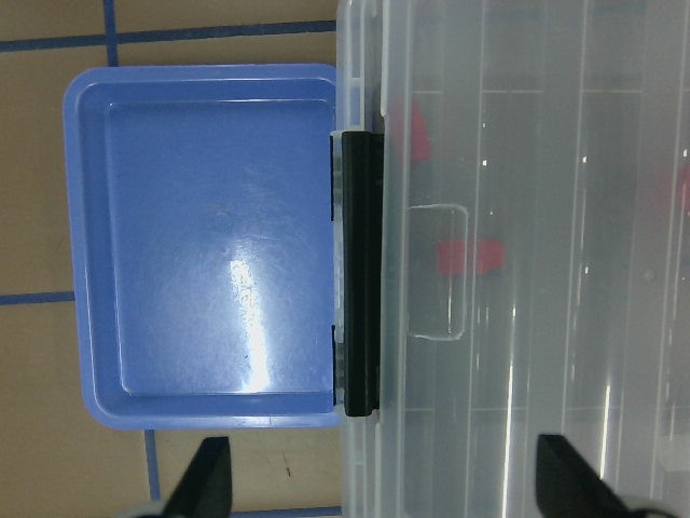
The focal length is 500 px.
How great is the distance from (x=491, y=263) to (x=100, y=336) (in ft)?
1.204

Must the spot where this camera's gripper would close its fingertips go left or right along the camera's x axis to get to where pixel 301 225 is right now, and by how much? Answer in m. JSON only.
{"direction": "left", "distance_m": 0.058}

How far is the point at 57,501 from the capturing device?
50.8cm

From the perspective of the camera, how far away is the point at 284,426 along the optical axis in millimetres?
477

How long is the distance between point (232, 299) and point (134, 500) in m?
0.233

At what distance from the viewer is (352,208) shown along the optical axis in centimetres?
30.8

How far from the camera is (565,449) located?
13.3 centimetres

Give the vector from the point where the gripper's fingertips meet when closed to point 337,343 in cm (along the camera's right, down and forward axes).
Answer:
(-1.9, -0.3, 16.7)

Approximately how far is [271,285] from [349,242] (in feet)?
0.636

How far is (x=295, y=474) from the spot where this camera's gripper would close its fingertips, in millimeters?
385

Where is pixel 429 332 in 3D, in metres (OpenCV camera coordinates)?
(0.053, 0.049, 0.330)

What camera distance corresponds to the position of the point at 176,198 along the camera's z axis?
1.562ft

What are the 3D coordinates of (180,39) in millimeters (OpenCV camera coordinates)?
(-158, -205, 465)

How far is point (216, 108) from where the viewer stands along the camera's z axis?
468mm

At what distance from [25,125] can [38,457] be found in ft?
1.080

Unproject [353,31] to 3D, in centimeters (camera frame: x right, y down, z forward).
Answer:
(0.2, -13.8, 30.3)

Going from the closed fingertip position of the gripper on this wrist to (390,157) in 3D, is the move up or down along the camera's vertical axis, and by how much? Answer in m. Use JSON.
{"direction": "up", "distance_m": 0.122}

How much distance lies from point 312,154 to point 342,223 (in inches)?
7.07

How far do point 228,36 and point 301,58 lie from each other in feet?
0.233

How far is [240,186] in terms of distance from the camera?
47.5 centimetres

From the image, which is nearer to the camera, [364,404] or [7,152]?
[364,404]

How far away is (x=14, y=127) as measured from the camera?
0.472 metres

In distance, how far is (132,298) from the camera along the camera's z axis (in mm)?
486

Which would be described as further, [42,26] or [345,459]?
[42,26]
